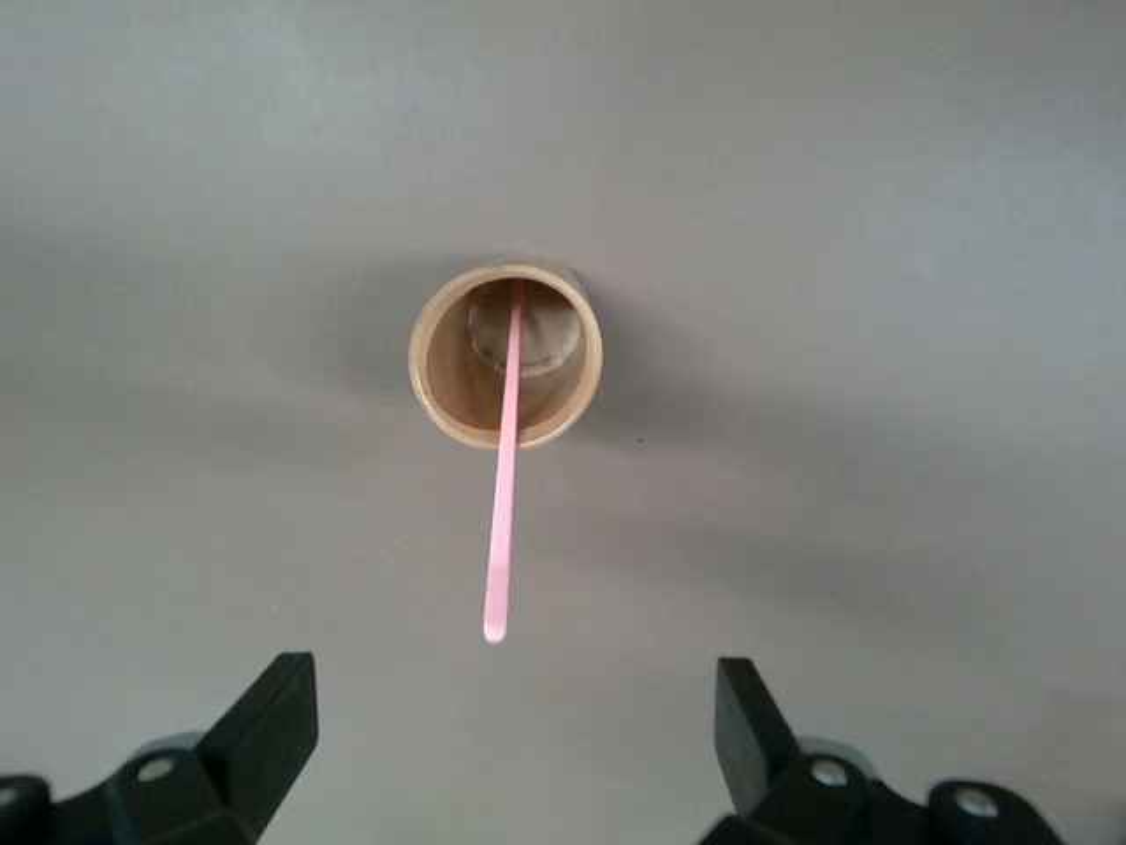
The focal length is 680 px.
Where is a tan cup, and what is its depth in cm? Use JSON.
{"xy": [460, 342], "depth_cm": 37.4}
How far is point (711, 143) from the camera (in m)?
0.379
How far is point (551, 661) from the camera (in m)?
0.475
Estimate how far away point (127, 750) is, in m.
0.501
